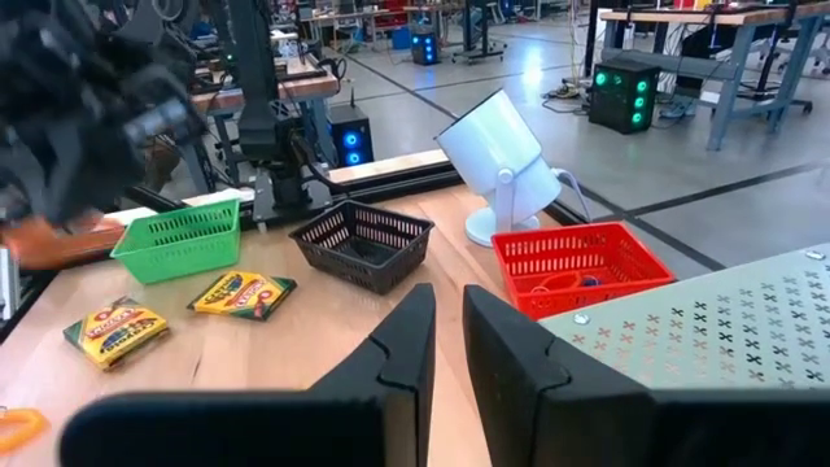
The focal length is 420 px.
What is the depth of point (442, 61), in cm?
596.1
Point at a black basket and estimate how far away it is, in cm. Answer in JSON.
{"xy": [361, 241], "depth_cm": 60.0}
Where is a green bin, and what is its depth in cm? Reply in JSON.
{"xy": [177, 244], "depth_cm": 54.0}
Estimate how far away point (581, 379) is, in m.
0.061
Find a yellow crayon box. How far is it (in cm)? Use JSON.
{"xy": [122, 326], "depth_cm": 46.9}
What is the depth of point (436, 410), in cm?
35.6
